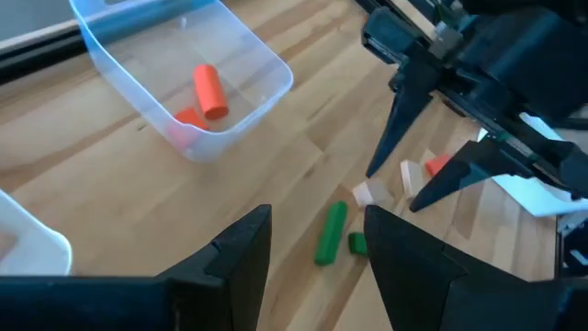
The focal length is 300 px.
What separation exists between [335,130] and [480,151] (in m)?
0.25

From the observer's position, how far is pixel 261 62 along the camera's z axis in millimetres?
363

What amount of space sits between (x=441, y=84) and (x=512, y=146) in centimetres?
6.9

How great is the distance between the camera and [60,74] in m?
0.31

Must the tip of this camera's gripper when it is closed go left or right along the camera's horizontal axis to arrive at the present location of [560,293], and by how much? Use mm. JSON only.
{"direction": "right", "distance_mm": 25}

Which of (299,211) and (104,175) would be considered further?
(299,211)

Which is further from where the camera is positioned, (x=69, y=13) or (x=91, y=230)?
(x=69, y=13)

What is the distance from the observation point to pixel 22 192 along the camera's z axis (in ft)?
0.84

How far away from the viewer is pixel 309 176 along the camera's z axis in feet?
1.28

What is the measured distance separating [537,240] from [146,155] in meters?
0.67

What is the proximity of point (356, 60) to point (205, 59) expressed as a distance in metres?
0.28

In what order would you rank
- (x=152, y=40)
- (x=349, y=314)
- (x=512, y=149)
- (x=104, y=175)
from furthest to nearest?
(x=152, y=40), (x=349, y=314), (x=104, y=175), (x=512, y=149)

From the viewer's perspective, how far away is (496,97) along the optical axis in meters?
0.19

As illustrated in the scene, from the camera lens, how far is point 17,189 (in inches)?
10.00

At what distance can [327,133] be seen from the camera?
43.8 centimetres

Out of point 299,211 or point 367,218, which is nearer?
point 367,218

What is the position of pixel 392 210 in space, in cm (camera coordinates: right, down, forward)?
(13.9, 6.0, 42.8)

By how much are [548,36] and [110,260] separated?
354 mm

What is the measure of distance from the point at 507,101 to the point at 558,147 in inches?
2.03

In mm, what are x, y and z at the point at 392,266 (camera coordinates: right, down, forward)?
(28, 28, 85)

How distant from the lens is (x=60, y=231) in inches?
10.00

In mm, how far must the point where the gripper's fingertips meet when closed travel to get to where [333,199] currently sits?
285

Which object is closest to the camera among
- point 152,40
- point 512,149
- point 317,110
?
point 512,149

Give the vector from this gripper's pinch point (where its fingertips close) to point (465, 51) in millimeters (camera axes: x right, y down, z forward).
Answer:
(99, -95, 81)

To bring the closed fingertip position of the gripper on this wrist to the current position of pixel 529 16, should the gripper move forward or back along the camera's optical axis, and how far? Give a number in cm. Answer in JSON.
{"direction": "forward", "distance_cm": 5.5}

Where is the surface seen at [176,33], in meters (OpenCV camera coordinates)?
(-0.159, -0.180, 0.395)

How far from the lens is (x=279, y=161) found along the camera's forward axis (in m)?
0.38
